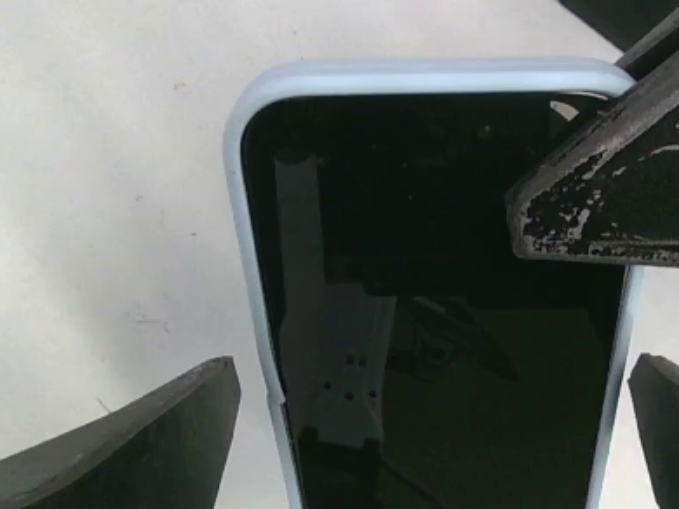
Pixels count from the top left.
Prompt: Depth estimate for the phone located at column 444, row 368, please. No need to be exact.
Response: About 6 inches from the camera.

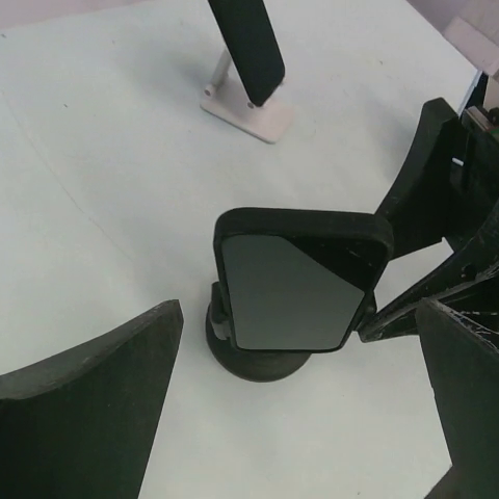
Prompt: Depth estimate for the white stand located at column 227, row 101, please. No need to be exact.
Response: About 21 inches from the camera.

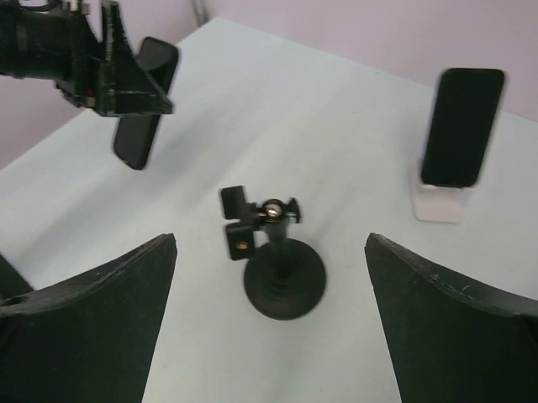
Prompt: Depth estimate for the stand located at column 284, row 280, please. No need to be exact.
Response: About 17 inches from the camera.

